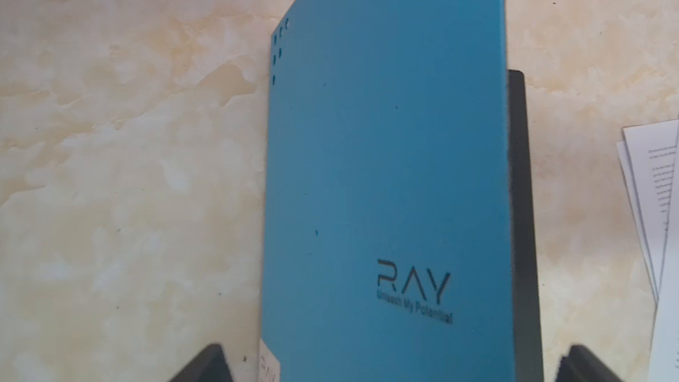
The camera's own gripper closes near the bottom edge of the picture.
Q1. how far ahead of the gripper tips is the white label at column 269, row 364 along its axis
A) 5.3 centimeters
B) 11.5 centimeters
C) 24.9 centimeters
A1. B)

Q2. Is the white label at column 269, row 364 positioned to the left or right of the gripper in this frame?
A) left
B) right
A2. A)

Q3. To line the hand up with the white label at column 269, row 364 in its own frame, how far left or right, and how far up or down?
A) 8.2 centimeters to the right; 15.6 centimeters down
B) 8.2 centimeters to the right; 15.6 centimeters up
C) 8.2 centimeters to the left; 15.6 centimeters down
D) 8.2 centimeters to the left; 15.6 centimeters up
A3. C)

